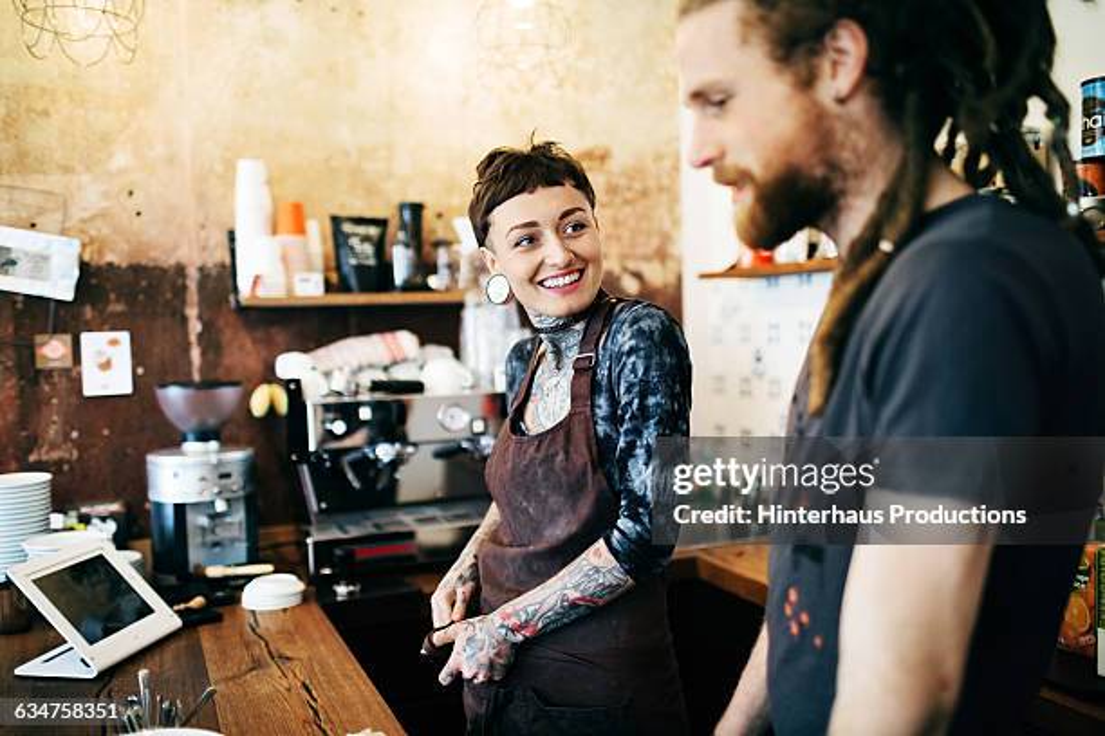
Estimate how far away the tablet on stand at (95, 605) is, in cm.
188.8
